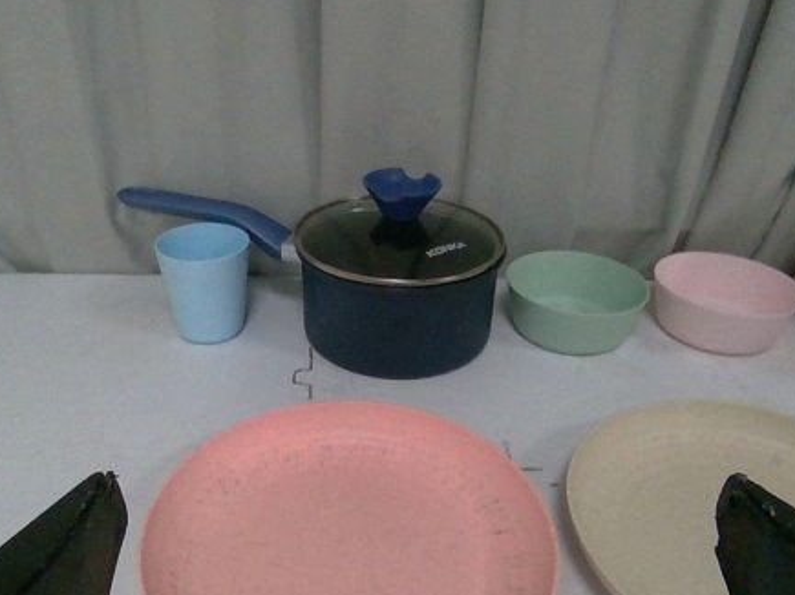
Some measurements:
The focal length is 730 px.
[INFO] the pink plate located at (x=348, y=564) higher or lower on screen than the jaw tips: Lower.
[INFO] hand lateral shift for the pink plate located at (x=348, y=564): 3 mm left.
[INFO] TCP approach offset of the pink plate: 217 mm.
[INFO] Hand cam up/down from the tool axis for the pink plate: Down.
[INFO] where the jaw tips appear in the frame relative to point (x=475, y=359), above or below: Below.
